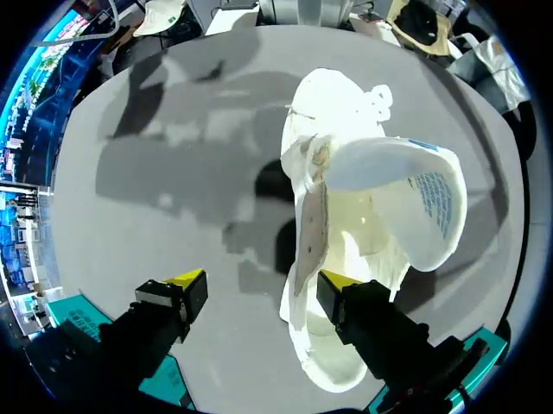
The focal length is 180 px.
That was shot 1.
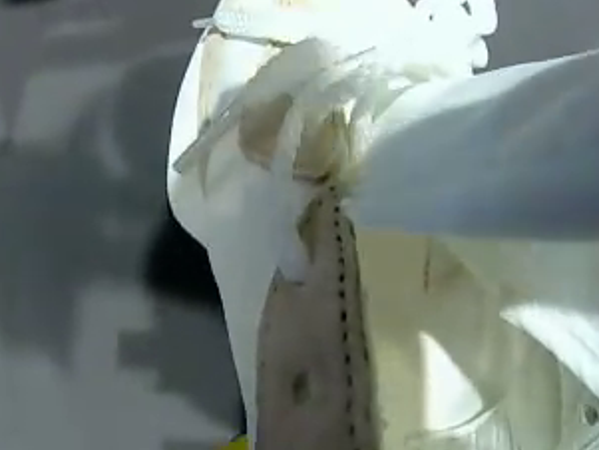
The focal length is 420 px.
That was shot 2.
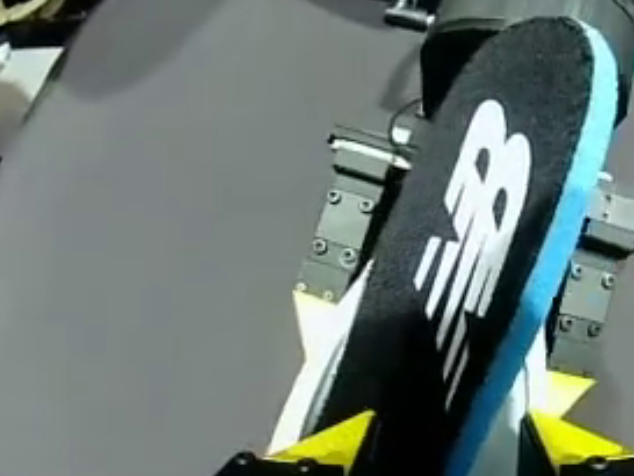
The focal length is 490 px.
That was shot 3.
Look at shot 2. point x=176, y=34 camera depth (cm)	19.3
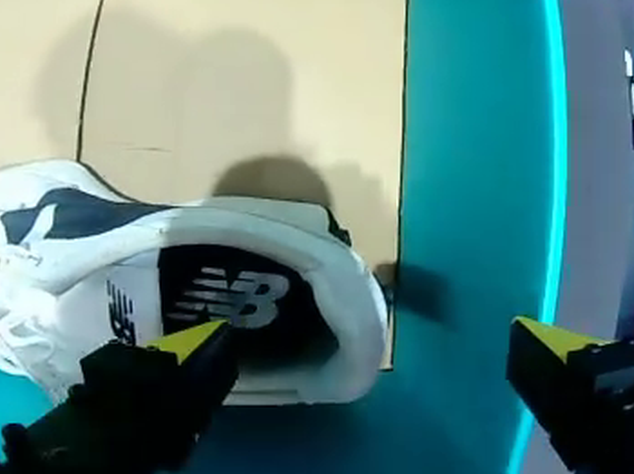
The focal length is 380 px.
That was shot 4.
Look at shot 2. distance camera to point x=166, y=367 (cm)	17.1
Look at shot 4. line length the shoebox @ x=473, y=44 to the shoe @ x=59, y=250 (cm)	19.9
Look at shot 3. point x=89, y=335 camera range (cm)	26.6
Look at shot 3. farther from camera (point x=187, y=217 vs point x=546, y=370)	point x=187, y=217
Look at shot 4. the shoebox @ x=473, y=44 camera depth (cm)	15.3
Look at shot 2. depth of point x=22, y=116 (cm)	18.6
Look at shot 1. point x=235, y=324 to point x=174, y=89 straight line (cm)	35.7
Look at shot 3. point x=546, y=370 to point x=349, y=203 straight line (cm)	9.9
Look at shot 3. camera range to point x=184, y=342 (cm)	25.2
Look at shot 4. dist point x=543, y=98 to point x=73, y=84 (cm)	25.6
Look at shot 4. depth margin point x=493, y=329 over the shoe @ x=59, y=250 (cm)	2.7
